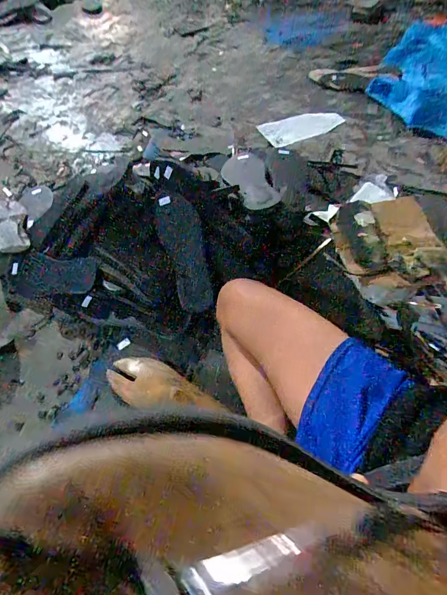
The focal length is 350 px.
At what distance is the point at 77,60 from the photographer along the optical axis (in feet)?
4.017

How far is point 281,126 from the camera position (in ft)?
3.471

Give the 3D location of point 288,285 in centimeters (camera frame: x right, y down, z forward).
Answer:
(13.3, -2.7, 71.0)

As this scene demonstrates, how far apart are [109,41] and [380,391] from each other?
1564 mm

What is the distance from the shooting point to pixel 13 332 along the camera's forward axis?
2.225 ft

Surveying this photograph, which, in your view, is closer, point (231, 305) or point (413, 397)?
point (413, 397)

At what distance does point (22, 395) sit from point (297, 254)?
58.0cm

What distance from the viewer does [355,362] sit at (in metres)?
0.485

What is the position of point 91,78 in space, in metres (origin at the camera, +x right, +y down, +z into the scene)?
(-0.462, -0.773, 1.173)

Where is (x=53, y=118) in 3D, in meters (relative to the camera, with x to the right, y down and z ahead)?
(-0.530, -0.558, 1.048)

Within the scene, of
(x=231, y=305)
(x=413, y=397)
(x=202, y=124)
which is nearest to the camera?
(x=413, y=397)

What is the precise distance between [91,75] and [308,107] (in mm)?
774

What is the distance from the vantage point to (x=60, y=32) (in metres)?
1.252

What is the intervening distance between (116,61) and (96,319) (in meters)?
1.147

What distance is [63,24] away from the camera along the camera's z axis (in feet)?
4.129

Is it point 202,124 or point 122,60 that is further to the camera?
point 122,60

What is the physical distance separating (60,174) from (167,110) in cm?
38.8

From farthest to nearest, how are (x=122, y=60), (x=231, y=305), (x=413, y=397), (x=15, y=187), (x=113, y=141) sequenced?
(x=122, y=60), (x=113, y=141), (x=15, y=187), (x=231, y=305), (x=413, y=397)

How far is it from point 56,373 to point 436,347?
0.706 metres

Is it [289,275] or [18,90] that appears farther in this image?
[18,90]

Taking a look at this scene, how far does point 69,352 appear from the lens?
26.83 inches

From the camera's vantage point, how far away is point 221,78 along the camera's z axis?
1401 mm

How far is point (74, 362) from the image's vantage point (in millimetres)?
676
